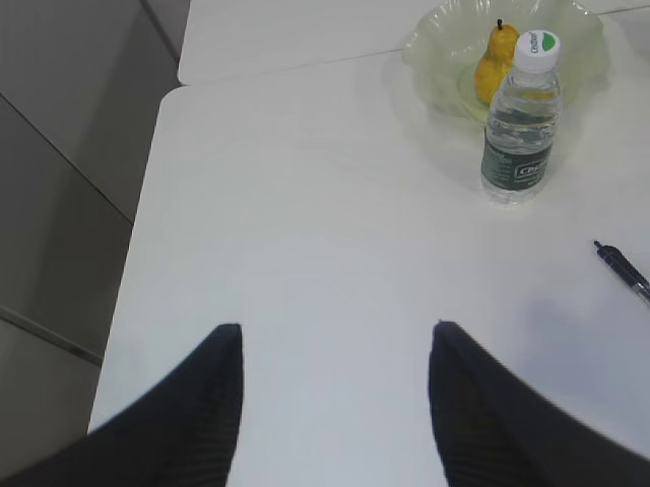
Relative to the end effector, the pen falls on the right.
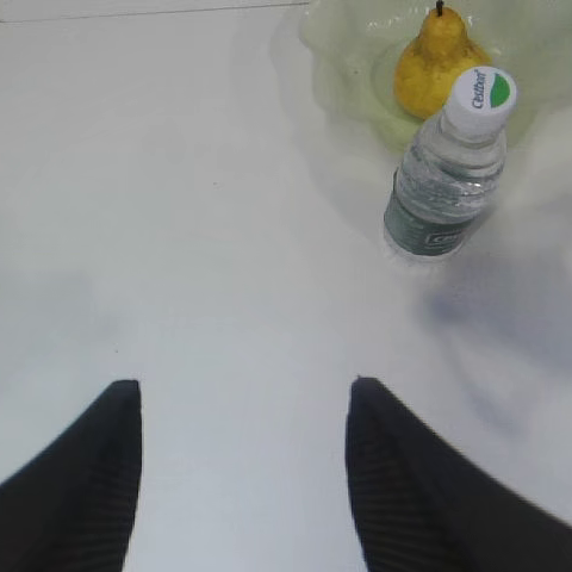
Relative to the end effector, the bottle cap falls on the right.
